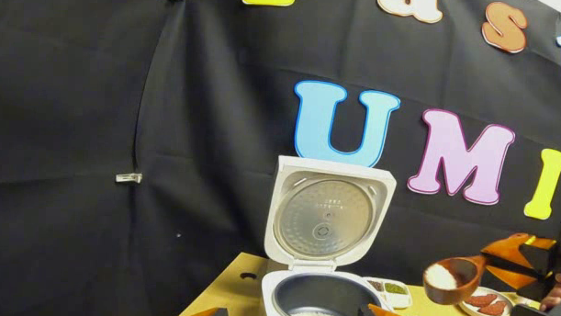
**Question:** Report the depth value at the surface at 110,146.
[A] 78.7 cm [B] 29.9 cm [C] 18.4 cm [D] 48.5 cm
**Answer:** A

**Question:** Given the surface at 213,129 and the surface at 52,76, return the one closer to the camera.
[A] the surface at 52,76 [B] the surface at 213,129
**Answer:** A

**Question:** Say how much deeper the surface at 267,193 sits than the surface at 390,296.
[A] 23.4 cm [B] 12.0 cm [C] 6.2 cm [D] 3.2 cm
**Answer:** A

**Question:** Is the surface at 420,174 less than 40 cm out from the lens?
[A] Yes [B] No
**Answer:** B

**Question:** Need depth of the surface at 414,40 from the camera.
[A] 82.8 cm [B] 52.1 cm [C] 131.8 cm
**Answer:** A

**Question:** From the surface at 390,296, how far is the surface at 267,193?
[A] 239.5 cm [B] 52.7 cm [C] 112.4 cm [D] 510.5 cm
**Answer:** B

